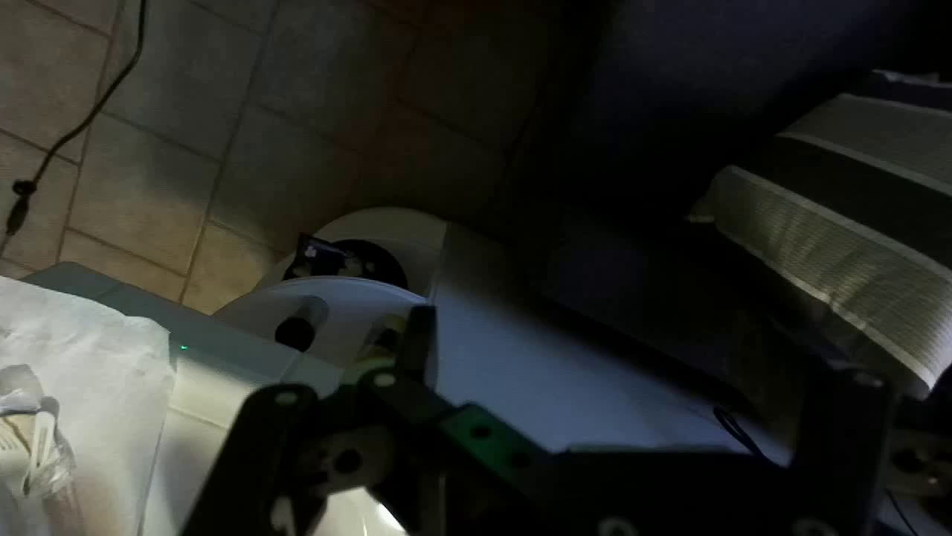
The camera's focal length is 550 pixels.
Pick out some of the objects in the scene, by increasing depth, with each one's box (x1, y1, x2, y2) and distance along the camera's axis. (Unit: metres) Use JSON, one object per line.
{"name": "white paper towel", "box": [0, 277, 174, 536], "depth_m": 0.407}
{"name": "white plastic fork", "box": [0, 421, 30, 497], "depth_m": 0.422}
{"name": "clear plastic bag", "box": [0, 365, 85, 536], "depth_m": 0.437}
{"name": "striped pillow", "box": [699, 73, 952, 398], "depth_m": 0.628}
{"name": "black cable", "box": [713, 407, 768, 459], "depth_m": 0.823}
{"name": "black cable", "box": [0, 0, 148, 256], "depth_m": 1.295}

